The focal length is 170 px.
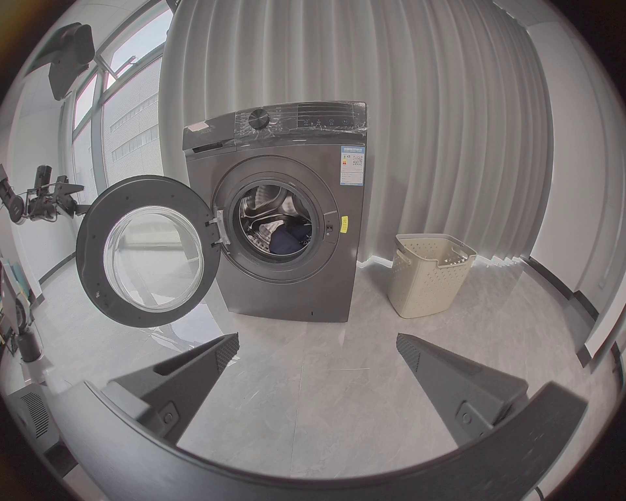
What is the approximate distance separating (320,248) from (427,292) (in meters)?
0.520

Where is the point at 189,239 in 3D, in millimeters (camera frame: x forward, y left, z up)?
(462, 393, 35)

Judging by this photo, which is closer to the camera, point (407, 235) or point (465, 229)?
point (407, 235)

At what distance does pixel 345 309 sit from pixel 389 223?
697 mm

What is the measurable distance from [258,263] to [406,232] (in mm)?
971

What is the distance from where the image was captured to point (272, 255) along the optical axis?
669mm

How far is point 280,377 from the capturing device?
1.702 ft

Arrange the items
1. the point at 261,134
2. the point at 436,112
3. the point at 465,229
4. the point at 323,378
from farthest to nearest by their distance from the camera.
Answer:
1. the point at 465,229
2. the point at 436,112
3. the point at 323,378
4. the point at 261,134

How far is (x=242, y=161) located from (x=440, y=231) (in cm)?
129.4

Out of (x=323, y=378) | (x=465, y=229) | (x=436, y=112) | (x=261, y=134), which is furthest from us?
(x=465, y=229)

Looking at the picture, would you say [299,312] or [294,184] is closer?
[294,184]

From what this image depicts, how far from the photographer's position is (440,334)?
0.623 m

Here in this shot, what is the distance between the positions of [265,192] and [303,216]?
0.698 feet

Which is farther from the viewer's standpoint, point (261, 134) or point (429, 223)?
point (429, 223)

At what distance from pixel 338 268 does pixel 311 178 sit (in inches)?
12.33

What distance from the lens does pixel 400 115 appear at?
75.6cm

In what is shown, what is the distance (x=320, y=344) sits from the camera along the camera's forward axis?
64.5 centimetres

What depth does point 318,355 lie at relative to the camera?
1.973ft

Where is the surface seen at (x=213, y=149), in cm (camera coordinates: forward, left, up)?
(42.9, 30.8, 31.0)

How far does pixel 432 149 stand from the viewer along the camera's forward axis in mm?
811

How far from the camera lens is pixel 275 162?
449 millimetres

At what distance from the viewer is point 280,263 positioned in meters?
0.616

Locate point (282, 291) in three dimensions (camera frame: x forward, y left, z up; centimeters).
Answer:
(66.4, 12.3, -16.3)
